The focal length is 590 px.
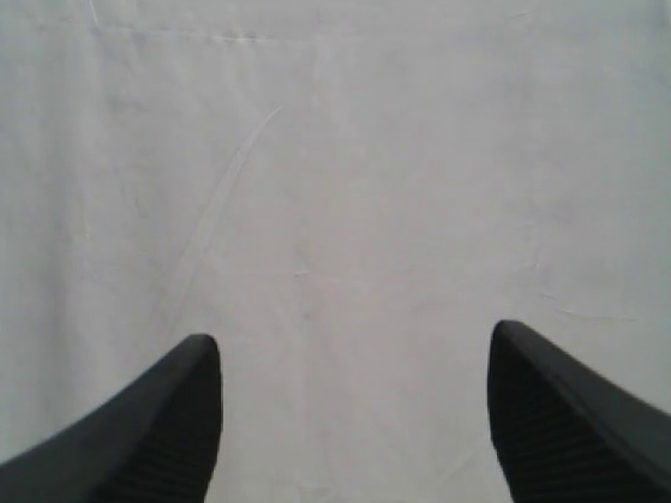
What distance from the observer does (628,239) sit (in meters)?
0.708

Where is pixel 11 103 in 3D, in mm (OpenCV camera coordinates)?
(-503, -230, 916)

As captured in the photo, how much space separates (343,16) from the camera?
0.866m

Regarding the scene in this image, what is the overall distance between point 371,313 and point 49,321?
1.486 ft

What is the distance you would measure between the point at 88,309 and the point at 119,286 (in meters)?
0.052

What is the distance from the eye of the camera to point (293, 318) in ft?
2.571

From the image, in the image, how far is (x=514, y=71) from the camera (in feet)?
2.569

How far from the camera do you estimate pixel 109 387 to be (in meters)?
0.810

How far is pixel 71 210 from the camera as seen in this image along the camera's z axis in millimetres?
871

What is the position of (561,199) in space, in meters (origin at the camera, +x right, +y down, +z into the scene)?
(0.277, -0.064, 0.731)

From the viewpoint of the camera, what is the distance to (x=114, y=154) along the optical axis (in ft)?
2.909

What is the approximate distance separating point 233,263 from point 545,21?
0.534 meters

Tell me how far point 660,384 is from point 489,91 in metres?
0.408

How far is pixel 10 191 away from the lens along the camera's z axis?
2.903ft

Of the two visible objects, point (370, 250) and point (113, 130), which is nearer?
point (370, 250)

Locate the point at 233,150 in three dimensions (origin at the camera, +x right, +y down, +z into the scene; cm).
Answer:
(-15.0, -14.8, 86.4)

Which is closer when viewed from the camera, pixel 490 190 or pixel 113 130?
pixel 490 190

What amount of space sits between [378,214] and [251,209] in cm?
18.5

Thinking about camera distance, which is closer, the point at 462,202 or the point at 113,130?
the point at 462,202

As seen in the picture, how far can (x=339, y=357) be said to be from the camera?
758 millimetres

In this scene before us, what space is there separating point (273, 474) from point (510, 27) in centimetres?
66.3
